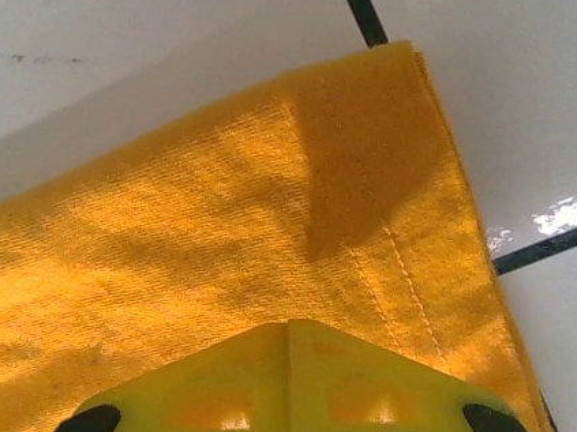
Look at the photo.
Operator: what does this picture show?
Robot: a piece of yellow-orange fabric with stitching near its edge lies on white tiles with dark grout lines, with yellow gripper fingers at the bottom of the view.
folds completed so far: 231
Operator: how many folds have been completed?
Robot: 231 folds have been completed so far.
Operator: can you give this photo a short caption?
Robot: a gripper reaching over folded orange cloth on a tiled surface.
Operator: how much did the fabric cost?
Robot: i can't tell what it cost from a photo.
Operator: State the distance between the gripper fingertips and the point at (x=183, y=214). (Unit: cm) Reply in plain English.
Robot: Straight-line range from the fingertips to the point at (x=183, y=214): 3.2 cm.
